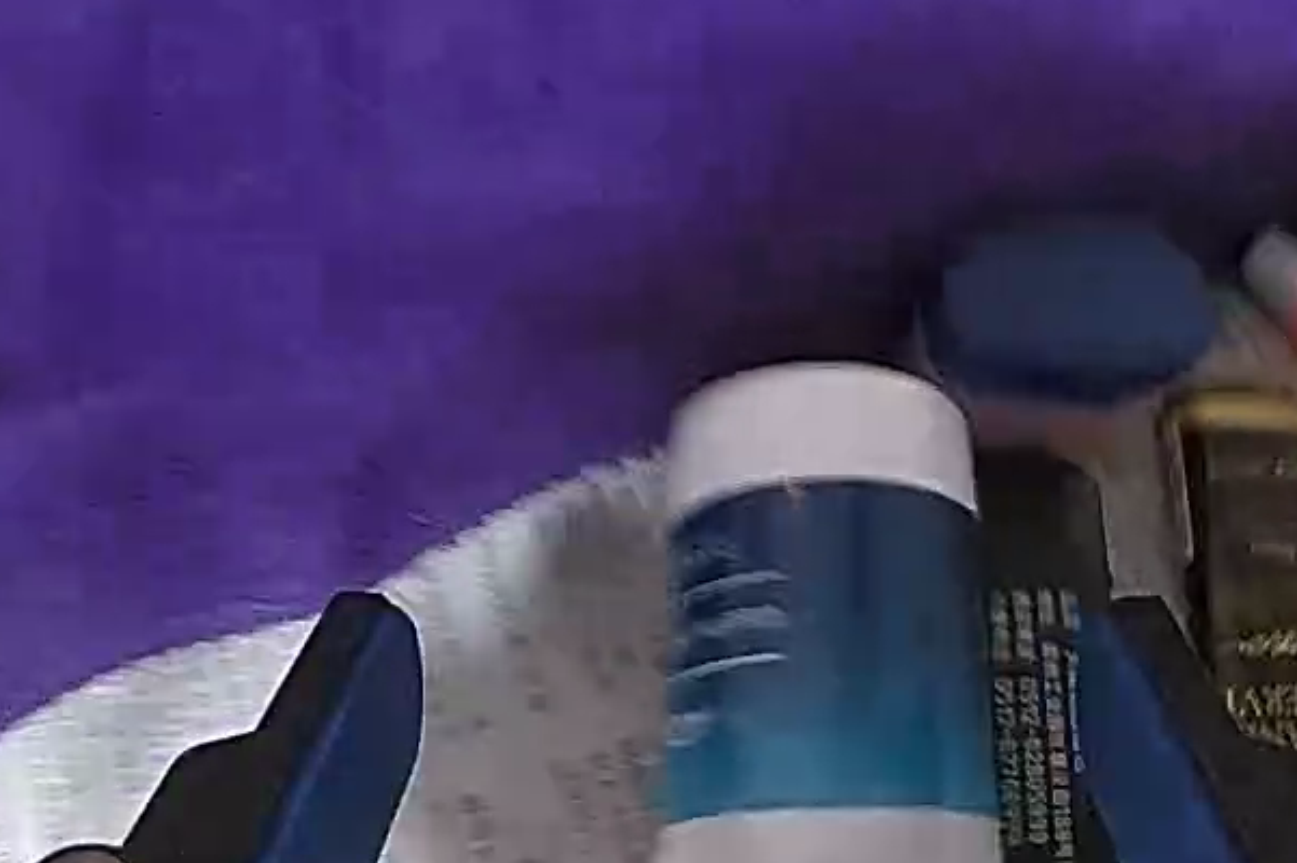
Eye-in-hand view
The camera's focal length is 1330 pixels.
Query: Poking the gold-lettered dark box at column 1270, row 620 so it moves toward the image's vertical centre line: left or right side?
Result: Right.
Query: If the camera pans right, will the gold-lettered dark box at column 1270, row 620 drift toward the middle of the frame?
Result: Yes.
